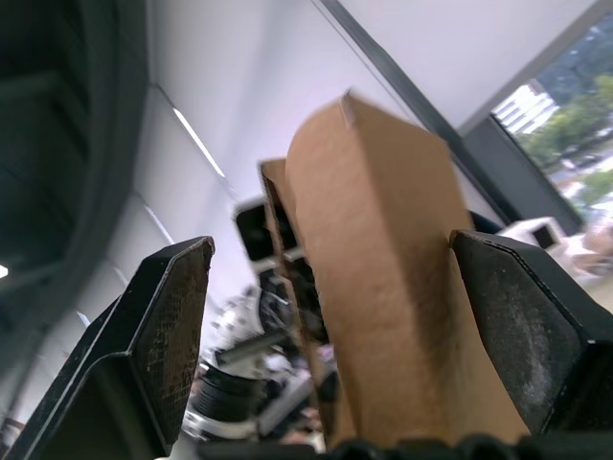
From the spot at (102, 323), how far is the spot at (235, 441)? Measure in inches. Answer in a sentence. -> The real-world distance between the spot at (102, 323) and the spot at (235, 441) is approximately 11.5 in.
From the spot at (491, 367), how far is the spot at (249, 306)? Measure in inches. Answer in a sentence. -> The real-world distance between the spot at (491, 367) and the spot at (249, 306) is approximately 8.9 in.
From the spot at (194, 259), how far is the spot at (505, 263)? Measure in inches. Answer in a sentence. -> The real-world distance between the spot at (194, 259) and the spot at (505, 263) is approximately 2.7 in.
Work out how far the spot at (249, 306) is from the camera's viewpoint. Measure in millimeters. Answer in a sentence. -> In this image, the depth of the spot at (249, 306) is roughly 300 mm.
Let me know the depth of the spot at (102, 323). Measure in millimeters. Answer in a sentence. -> The camera sees the spot at (102, 323) at a depth of 64 mm.
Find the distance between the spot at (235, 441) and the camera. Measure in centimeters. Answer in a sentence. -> Relative to the camera, the spot at (235, 441) sits at a depth of 30.7 cm.
